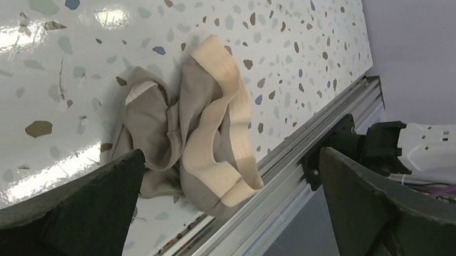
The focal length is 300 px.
**Question:** Is the gap between the fingertips and the cloth at pixel 192,139 smaller than 8 cm?
**Answer:** No

